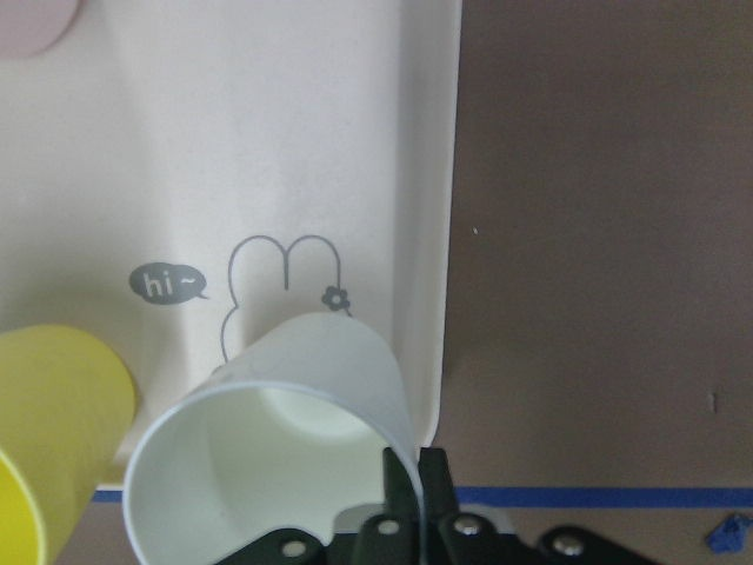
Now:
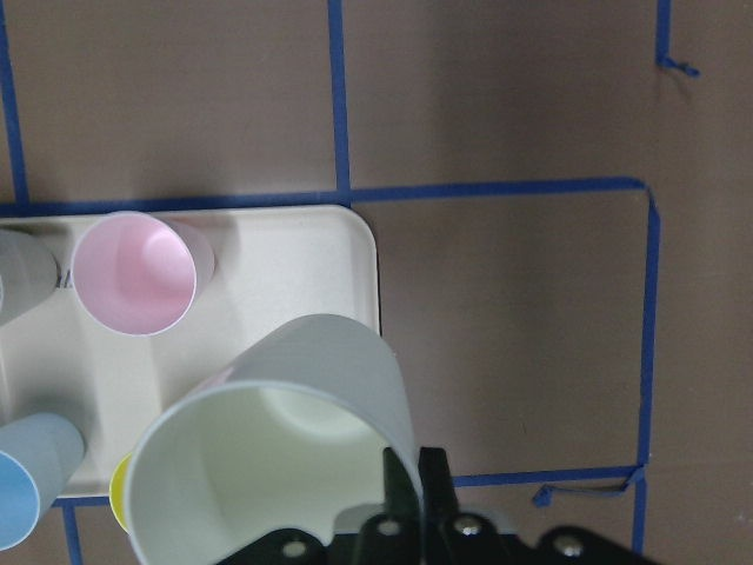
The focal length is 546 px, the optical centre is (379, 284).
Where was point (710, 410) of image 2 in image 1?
out of view
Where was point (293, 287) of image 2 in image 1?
[265, 59]
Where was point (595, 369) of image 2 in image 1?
out of view
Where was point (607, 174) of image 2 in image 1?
out of view
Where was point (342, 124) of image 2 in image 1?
out of view
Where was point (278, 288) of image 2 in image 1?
[230, 59]
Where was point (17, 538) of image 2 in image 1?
out of view
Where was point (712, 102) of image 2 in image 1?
out of view
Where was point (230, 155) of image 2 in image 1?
out of view
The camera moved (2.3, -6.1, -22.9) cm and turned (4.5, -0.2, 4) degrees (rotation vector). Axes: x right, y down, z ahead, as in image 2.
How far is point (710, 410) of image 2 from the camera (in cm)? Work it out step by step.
In image 1: out of view, so can't triangulate
Depth ≈ 45.1 cm
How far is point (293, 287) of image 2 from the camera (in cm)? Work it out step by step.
In image 1: (265, 59)
Lens distortion: small
With the camera's turn undone = (265, 59) rotated by (-4.5, 0.2, -4) degrees = (257, 116)
Parallax in y = 116 - 287 = -171 px
Pixels from centre = 116 - 284 = -168 px
Depth = (focal length · move down - pixels from centre · move ahead) / parallax = (546 · (-6.1) - (-168) · (-22.9)) / (-171) = (-3330.6 - 3847.2) / (-171) = -7177.8 / (-171) = 42.0 cm
